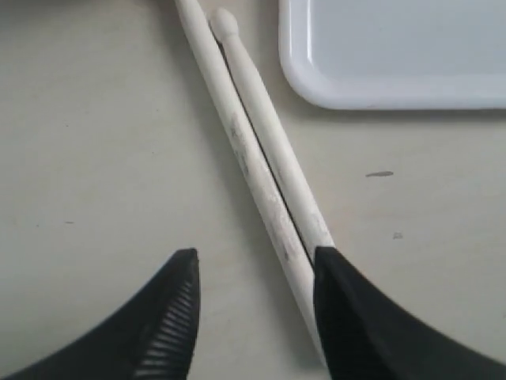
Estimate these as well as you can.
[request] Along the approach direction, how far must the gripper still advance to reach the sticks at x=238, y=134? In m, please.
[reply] 0.097 m
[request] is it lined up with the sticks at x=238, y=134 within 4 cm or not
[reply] yes
